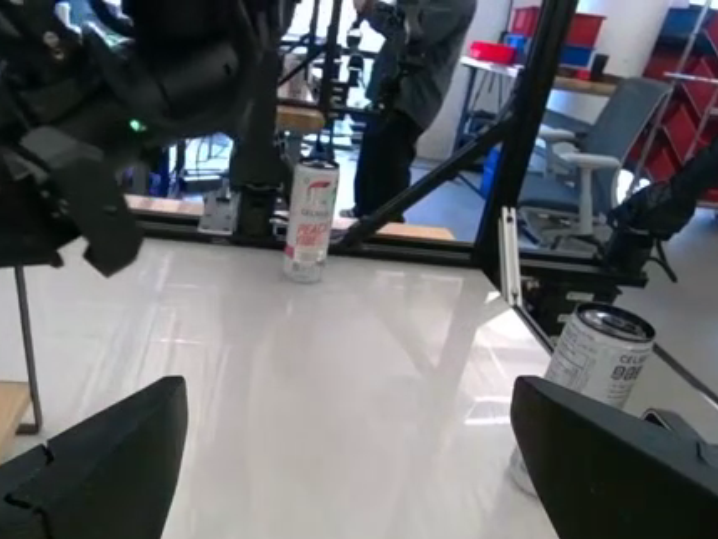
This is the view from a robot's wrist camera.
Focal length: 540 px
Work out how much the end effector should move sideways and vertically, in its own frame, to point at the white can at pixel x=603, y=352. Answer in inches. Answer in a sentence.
The in-plane displacement from the gripper axis to the white can at pixel x=603, y=352 amounts to 8 in right and 4 in down.
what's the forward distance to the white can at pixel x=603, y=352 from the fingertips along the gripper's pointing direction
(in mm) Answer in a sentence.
Only counting the approach direction, the white can at pixel x=603, y=352 is forward of the fingertip plane by 234 mm.
